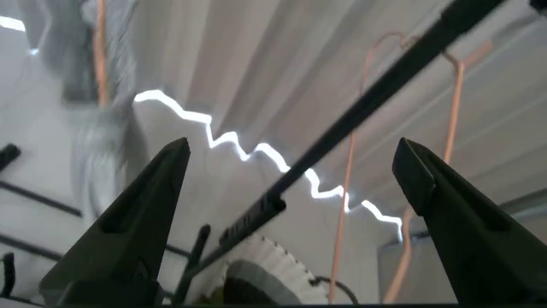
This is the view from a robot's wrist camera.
I'm trying to figure out how much farther back point (35, 213) is than point (285, 264). Any idea?
[a] 6.0 inches
[b] 11.1 inches
a
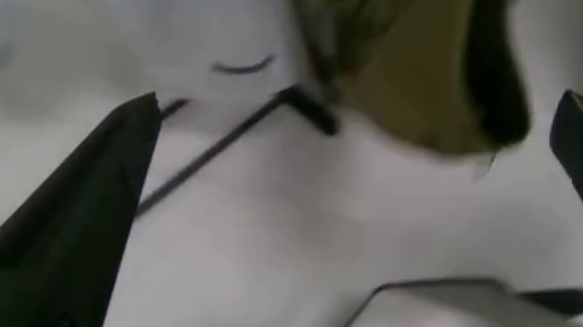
I'm trying to figure out how much farther back point (248, 299) is than point (485, 324). Any idea?
[a] 11.4 inches
[b] 29.2 inches
[c] 18.2 inches
[d] 46.6 inches
a
